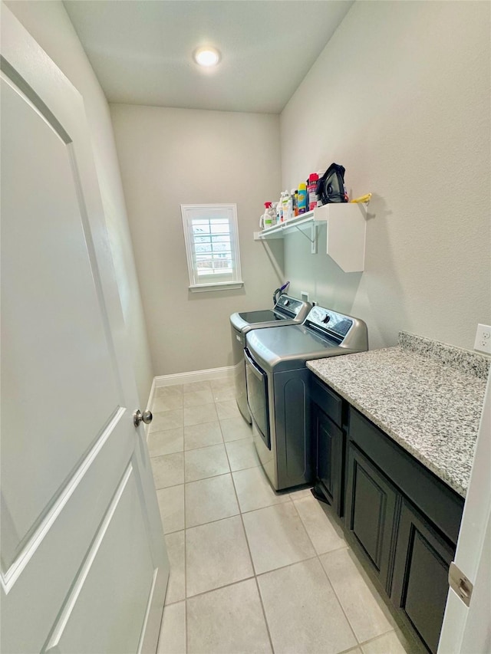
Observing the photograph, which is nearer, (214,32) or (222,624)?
(222,624)

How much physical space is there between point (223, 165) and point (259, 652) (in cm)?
339

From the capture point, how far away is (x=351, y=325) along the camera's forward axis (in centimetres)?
156

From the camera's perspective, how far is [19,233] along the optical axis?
1.62 feet

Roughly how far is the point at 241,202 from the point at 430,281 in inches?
84.1

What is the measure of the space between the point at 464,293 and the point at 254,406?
134 cm

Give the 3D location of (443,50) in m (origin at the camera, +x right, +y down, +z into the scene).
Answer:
(0.84, -1.17, 1.08)

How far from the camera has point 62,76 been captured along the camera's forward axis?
28.5 inches

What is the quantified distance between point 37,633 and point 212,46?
2757 mm

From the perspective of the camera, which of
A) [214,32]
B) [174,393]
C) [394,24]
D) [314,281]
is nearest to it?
[394,24]

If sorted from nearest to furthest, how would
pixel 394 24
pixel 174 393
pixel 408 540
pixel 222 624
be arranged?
pixel 408 540 → pixel 222 624 → pixel 394 24 → pixel 174 393

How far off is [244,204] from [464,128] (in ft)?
6.74

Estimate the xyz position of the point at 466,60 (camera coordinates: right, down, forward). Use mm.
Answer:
(870, -1050, 1012)

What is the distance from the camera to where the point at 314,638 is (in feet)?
3.31

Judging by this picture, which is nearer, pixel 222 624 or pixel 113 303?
pixel 113 303

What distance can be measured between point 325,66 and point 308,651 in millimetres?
3234

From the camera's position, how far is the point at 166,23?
1.55 metres

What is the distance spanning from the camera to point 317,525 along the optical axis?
144 cm

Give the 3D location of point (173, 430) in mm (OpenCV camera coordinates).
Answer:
(-651, 940, 2328)

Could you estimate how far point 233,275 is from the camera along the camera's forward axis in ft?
9.75

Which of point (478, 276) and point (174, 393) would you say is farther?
point (174, 393)

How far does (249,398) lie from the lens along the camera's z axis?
191cm

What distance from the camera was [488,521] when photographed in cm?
37
